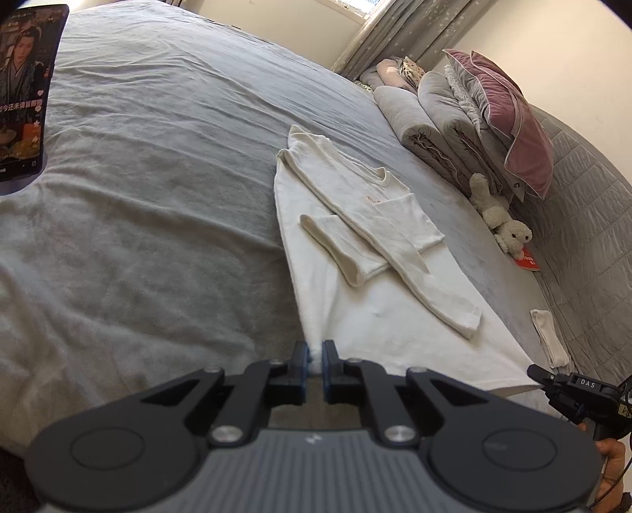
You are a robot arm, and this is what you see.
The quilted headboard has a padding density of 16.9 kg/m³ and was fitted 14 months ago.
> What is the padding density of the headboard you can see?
16.9 kg/m³
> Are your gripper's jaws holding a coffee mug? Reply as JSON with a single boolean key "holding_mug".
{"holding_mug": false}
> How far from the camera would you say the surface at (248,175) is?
34.0 centimeters.
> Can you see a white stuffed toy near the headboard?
Yes, there is one.
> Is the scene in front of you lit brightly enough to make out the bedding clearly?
Yes, it's well lit.
